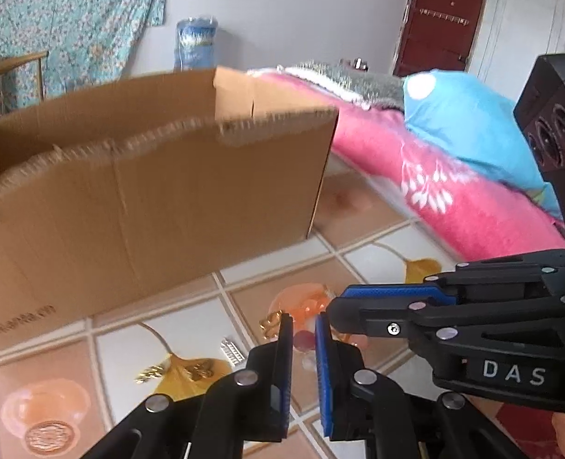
**The spot at pixel (210,211) or the open cardboard box at (137,203), farther from camera?**
spot at pixel (210,211)

**If you measured straight from the spot at pixel (436,409) to the open cardboard box at (137,203) with a ruler, what would you get (millimetres)? Just the number.**
145

**How far is the small silver clip at (229,351) from where the picture was taken (millimetres)? Just the number.**
147

**Which is farther from the spot the photo was taken from, the spot at pixel (436,409) or the spot at pixel (493,410)?**
spot at pixel (493,410)

**Please report the distance between the lens and the spot at pixel (328,268). (Unit: millimetres) Just the number.**
208

**Does the spot at pixel (419,277) lie farther from the camera than the spot at pixel (498,309)?**
yes

**quick q: the spot at pixel (219,391) under 48 mm from the cam?**
no

**I want to know how far the spot at pixel (210,211) is from the small silver clip at (229,351). (Unit: millimetres) Just the number.**
79

